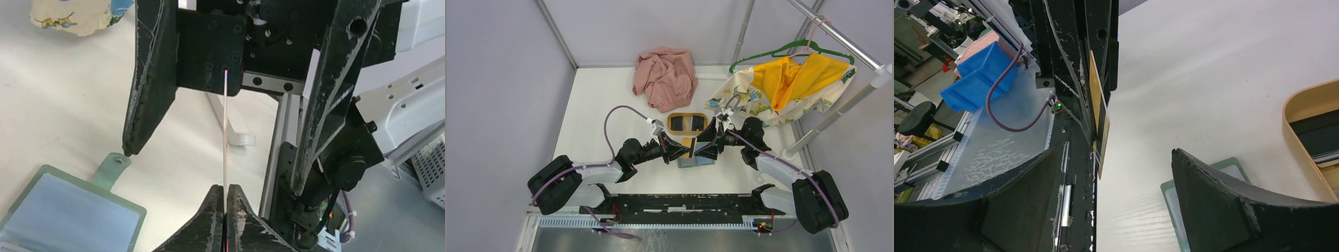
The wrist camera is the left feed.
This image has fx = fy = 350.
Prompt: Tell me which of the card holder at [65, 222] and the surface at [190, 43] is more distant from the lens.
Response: The card holder at [65, 222].

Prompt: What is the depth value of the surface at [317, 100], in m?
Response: 0.156 meters.

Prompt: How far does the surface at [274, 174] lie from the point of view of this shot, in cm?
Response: 49.4 centimeters.

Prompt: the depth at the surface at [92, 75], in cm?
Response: 44.1 centimeters.

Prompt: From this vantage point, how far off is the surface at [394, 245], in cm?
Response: 53.8 centimeters.

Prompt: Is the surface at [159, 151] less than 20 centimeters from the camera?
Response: No.

